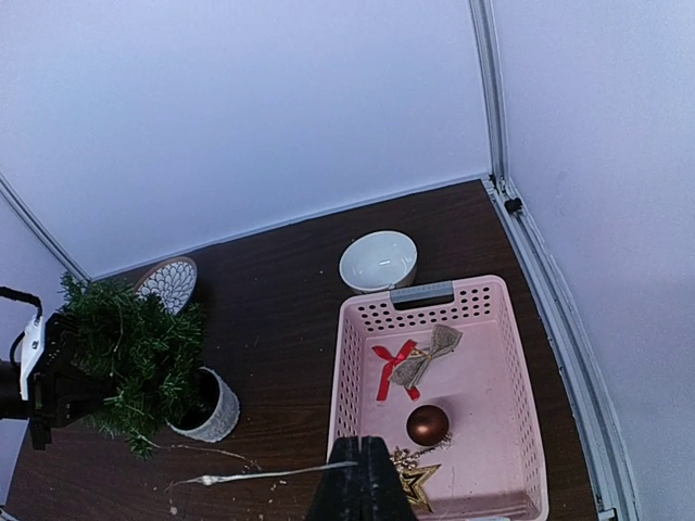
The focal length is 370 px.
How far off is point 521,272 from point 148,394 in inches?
20.41

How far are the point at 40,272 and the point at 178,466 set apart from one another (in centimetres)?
76.8

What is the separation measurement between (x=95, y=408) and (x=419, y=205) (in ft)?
2.025

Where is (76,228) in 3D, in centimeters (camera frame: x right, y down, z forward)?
(-76.0, -8.0, 81.5)

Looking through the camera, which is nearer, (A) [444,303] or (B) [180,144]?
(A) [444,303]

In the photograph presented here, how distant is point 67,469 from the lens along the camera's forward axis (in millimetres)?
479

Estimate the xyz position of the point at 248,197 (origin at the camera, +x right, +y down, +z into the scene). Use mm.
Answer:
(-227, -131, 772)

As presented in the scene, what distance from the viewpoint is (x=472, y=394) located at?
41.5 cm

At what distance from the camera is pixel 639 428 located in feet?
0.967

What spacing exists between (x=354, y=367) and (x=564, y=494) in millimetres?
302

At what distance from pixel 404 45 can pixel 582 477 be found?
0.674 meters

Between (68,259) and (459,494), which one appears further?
(68,259)

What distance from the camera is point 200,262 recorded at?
0.788 meters

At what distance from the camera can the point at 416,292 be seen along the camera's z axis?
1.479ft

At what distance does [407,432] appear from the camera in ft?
1.252

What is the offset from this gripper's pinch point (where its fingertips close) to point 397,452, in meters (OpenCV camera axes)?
(0.051, 0.175, 0.300)

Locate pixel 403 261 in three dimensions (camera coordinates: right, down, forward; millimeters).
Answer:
(77, 5, 560)

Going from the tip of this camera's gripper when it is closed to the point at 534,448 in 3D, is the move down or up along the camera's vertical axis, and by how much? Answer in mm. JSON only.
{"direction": "down", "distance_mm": 126}

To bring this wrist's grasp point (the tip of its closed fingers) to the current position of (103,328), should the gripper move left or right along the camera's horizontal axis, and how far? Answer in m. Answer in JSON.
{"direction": "left", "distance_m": 0.260}

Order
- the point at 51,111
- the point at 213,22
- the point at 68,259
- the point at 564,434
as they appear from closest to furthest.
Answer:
the point at 564,434 → the point at 213,22 → the point at 51,111 → the point at 68,259

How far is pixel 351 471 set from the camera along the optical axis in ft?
0.242

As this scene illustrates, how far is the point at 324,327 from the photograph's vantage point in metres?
0.563

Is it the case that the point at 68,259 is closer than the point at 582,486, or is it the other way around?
the point at 582,486

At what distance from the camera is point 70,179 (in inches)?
27.89

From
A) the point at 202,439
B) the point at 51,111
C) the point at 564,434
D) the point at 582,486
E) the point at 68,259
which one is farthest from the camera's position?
the point at 68,259

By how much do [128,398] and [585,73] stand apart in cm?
56.1

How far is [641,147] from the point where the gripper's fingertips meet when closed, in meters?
0.324
